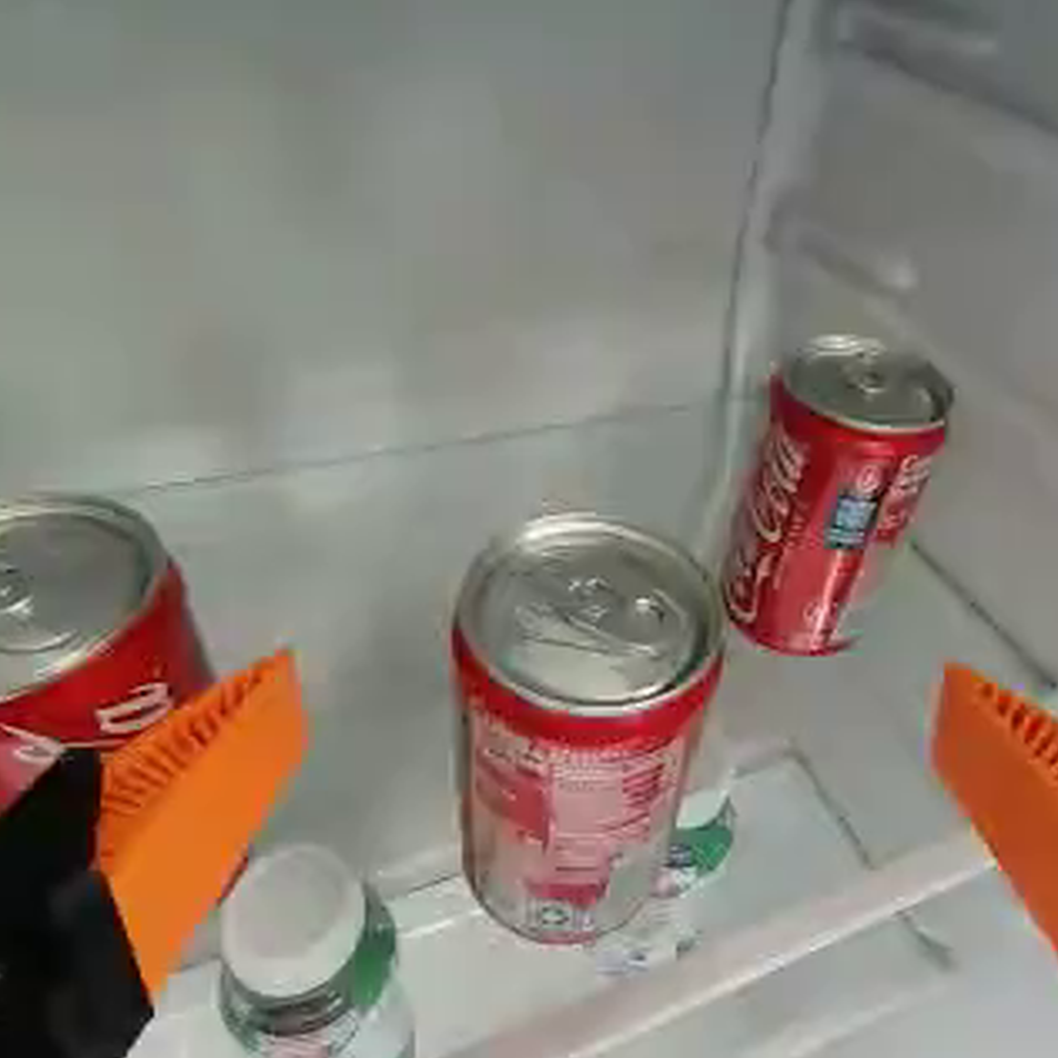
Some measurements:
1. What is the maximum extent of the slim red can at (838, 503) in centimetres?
Approximately 11.1 cm.
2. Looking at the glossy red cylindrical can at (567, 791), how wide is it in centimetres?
Approximately 5.0 cm.
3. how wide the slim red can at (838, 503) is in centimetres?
Approximately 5.2 cm.
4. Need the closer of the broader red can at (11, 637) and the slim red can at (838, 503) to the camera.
The broader red can.
